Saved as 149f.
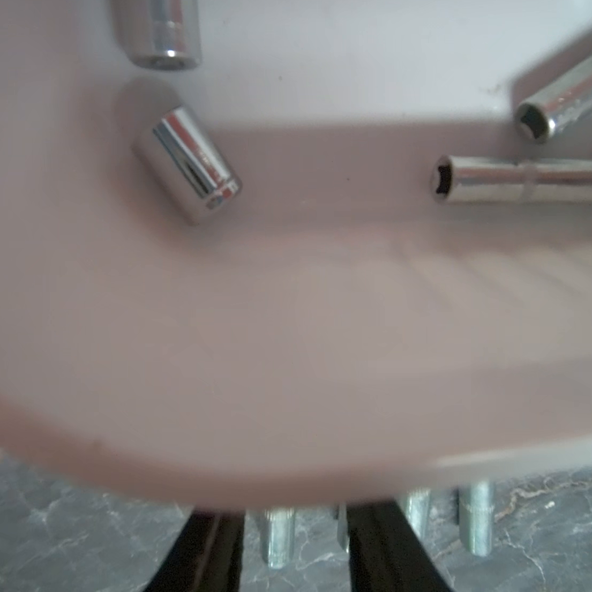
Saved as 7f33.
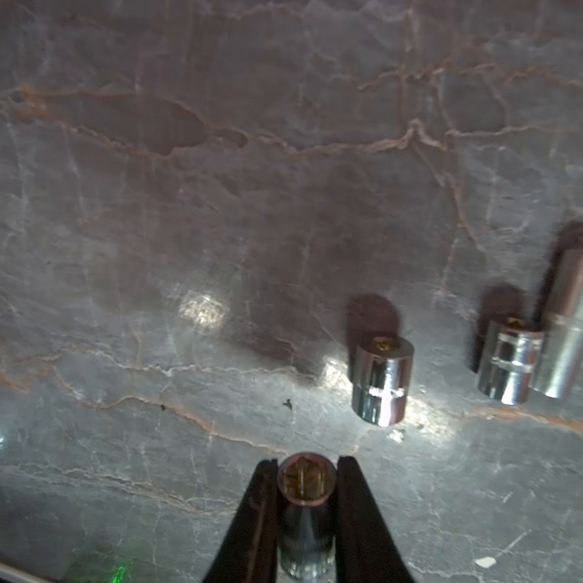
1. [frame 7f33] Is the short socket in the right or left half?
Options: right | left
right
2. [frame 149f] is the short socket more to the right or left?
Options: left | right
left
